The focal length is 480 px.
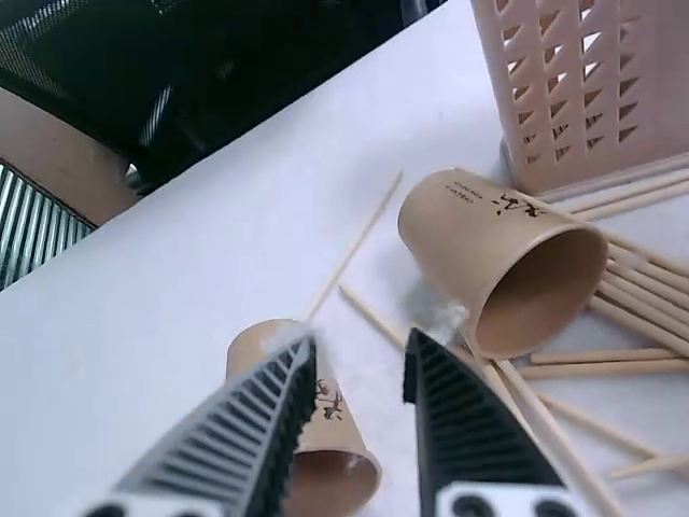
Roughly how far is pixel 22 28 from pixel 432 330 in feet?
1.934

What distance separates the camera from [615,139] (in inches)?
9.91

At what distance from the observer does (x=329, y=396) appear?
0.214m

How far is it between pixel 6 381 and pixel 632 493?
455mm

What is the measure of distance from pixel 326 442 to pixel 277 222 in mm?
216

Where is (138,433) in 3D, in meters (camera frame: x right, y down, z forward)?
(-0.133, 0.112, 0.314)

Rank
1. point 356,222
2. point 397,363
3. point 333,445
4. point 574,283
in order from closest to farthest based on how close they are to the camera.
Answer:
point 333,445
point 574,283
point 397,363
point 356,222

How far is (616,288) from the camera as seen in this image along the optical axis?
0.756 feet

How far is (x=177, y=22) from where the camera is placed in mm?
561

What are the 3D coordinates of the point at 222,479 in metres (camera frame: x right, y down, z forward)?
(-0.021, 0.037, 0.082)

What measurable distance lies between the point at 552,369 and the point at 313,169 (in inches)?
9.47

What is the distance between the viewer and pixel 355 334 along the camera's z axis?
0.283m

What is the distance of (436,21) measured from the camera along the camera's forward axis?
0.433 m

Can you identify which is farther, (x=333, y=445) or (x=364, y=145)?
(x=364, y=145)

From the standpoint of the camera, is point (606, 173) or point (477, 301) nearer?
point (477, 301)

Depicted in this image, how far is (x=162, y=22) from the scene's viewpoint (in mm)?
560

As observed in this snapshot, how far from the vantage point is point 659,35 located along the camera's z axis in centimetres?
20.8

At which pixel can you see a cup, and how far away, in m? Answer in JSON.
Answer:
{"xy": [323, 458], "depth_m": 0.238}
